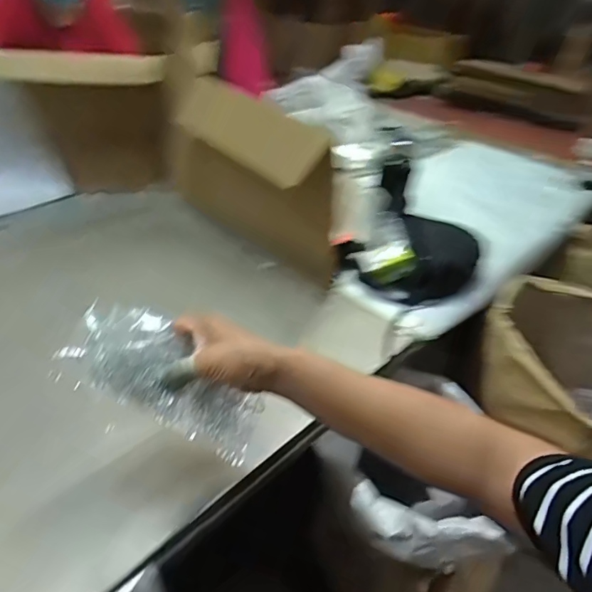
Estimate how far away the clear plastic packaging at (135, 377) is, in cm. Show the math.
Edge pixels: (80, 328), (256, 424)
Physical span: about 18.6 cm
Apparent span = sqrt((256 - 80)^2 + (424 - 328)^2) = 200 px
Focal length: about 460 px
Distance from the camera = focal length * physical span / apparent span = 460 * 18.6 / 200 = 42.8 cm
